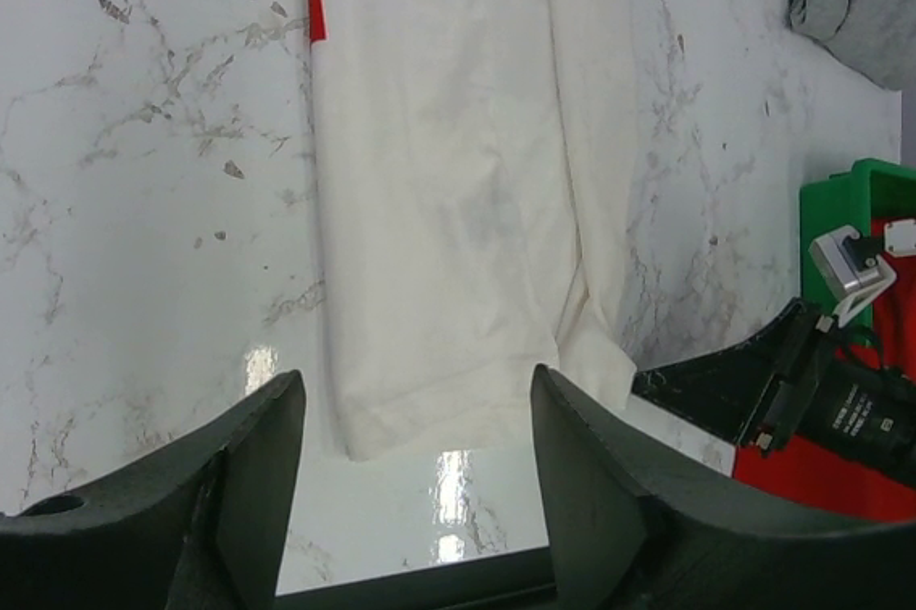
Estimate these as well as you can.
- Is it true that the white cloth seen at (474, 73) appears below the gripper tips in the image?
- No.
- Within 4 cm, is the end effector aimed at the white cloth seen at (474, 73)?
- No.
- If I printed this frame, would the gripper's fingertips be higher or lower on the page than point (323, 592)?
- Higher.
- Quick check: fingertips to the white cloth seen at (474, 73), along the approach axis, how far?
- 28.3 cm.
